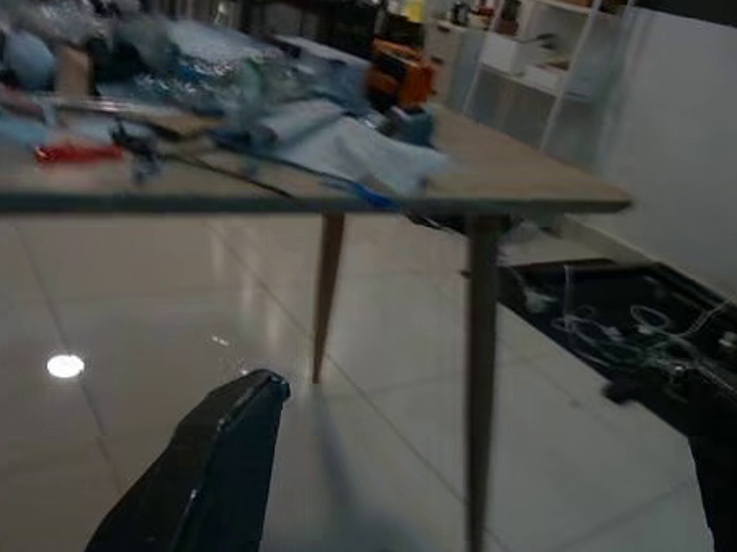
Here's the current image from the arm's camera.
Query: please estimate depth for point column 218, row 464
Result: 8.1 centimetres.
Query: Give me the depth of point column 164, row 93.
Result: It's roughly 71.8 centimetres from the lens.
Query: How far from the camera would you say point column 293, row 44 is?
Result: 102.2 centimetres or so.
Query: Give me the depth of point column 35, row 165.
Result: 51.8 centimetres or so.
